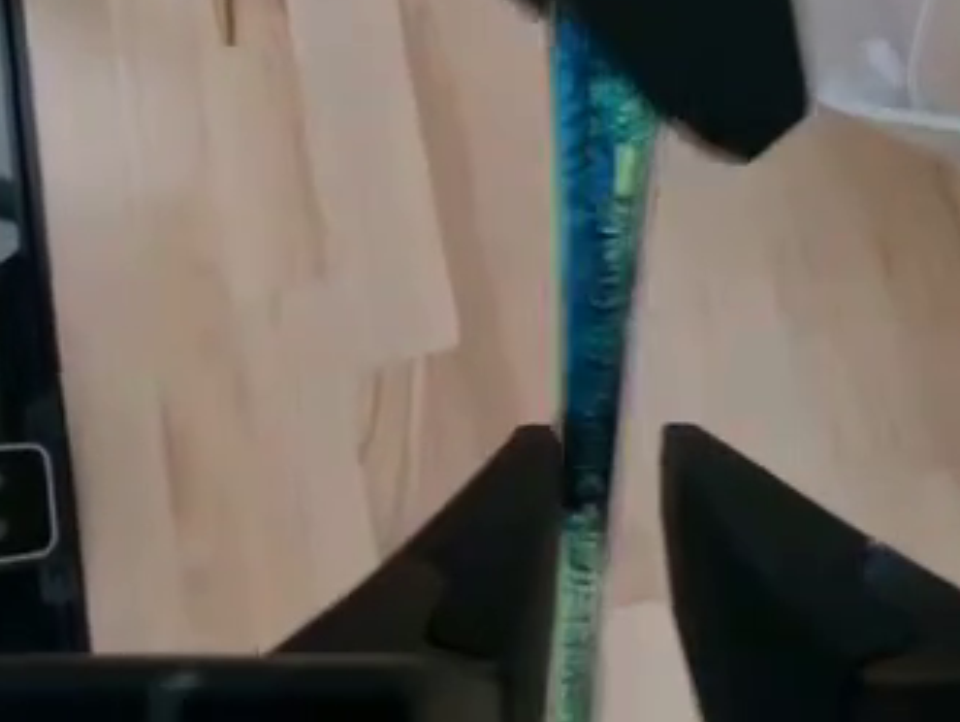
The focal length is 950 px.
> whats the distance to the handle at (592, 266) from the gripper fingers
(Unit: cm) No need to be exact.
Close to 2cm.
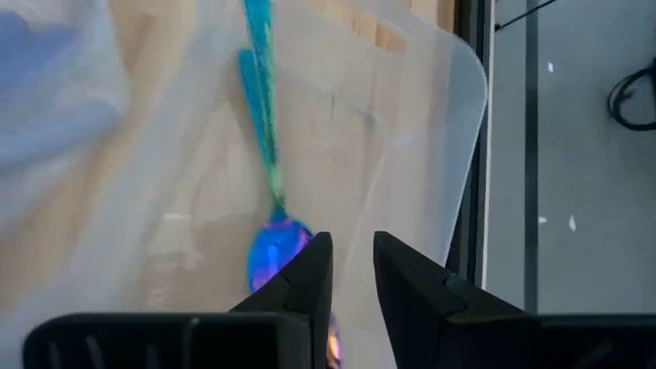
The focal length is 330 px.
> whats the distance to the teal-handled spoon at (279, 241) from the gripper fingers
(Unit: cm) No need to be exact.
Close to 8cm.
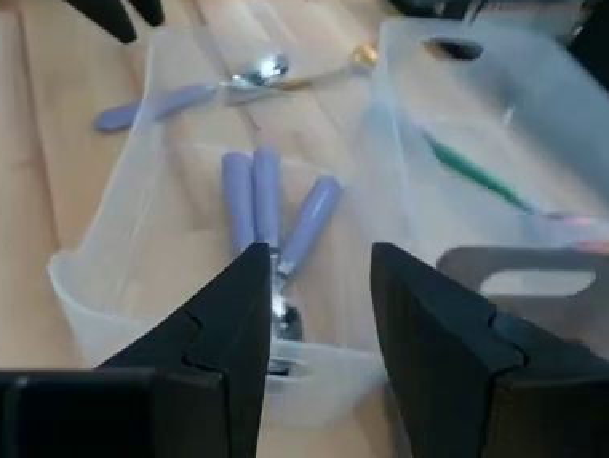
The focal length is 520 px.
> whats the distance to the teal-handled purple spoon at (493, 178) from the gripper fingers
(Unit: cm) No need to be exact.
Close to 31cm.
